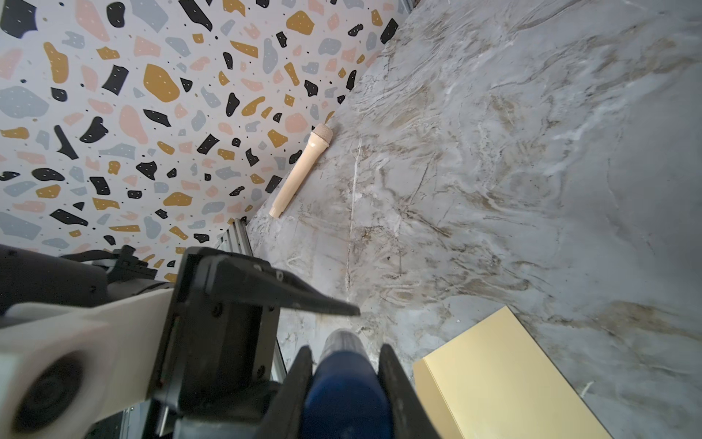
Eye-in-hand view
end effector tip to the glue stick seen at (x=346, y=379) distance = 0.031 m.
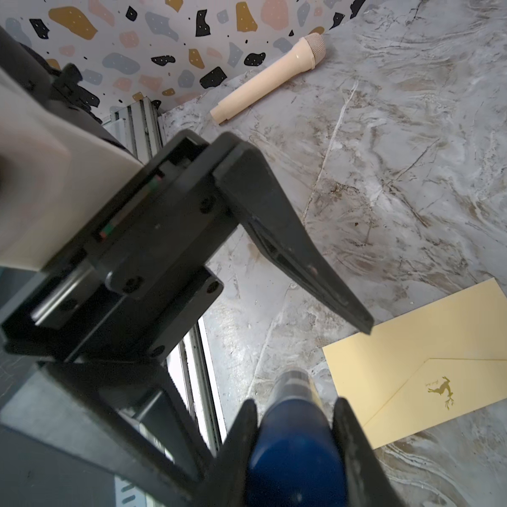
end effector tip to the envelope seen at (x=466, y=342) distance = 0.301 m.
